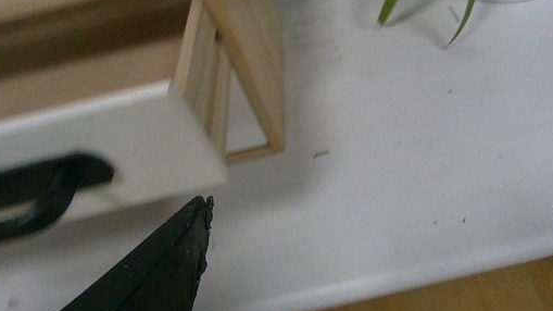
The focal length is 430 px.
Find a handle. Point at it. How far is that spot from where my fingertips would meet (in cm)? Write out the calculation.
Where the fingertips would meet: at (369, 200), depth ≈ 10.0 cm
Handle: at (70, 173), depth ≈ 22.9 cm
Forward = object depth − fingertip depth = 22.9 − 10.0 = 12.9 cm
Right of the fingertips ≈ -14.9 cm
Down from the fingertips ≈ 1.5 cm
Straight-line distance = √(forward² + right² + down²) = √(12.9² + (-14.9)² + 1.5²) = 19.8 cm
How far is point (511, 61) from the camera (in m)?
0.471
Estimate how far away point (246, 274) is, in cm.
34.9
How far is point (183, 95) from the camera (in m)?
0.227
